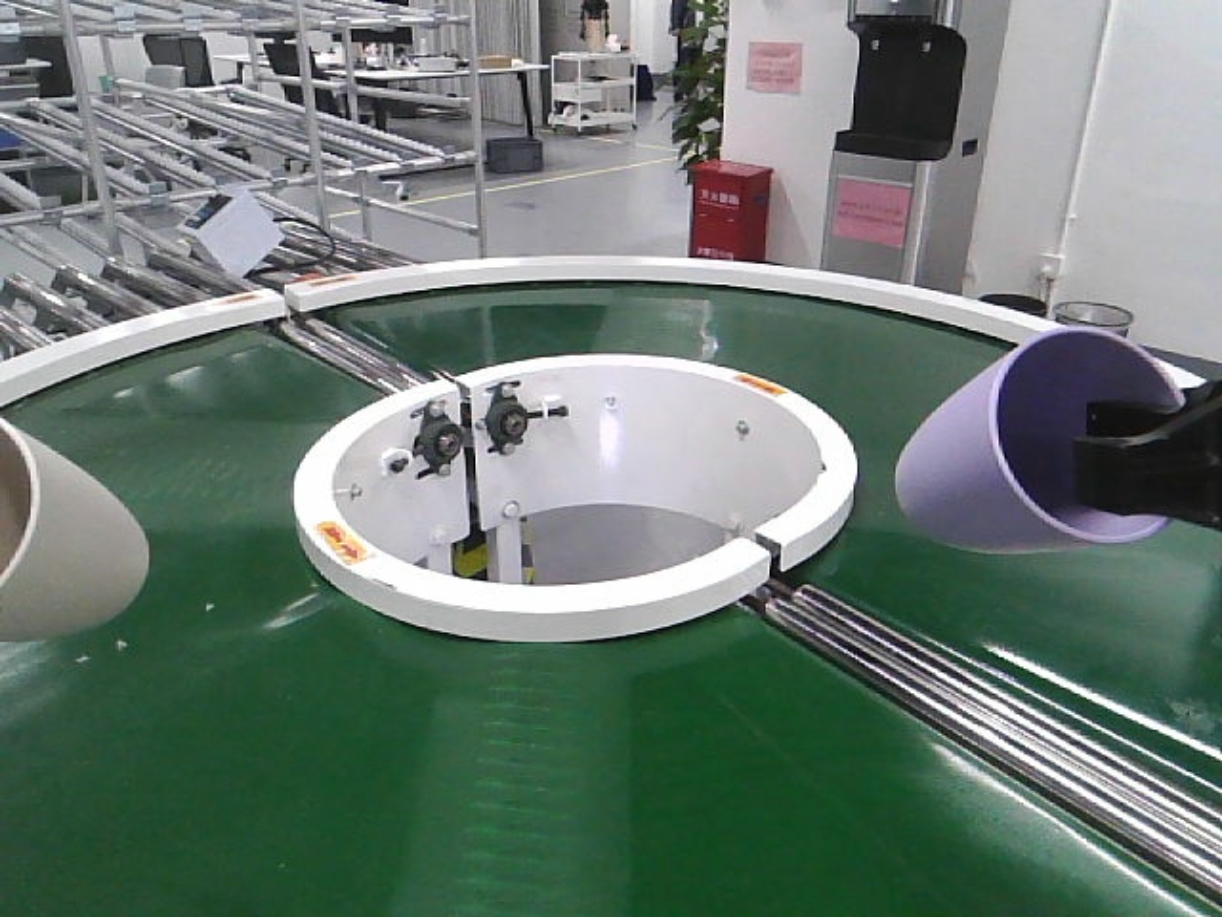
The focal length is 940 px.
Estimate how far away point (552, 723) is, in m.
0.743
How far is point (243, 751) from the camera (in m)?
0.721
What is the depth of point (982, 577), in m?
0.931
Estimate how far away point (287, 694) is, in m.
0.779
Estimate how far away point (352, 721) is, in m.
0.749
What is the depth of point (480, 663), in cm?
80.4
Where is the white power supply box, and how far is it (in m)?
(233, 226), 1.992 m
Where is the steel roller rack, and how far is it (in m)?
(220, 178), 2.380 m
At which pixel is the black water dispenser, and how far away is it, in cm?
(905, 195), 331.4 cm
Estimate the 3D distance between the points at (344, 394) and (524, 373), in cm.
26.0
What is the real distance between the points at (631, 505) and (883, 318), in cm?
62.1
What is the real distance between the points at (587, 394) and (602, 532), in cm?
118.6
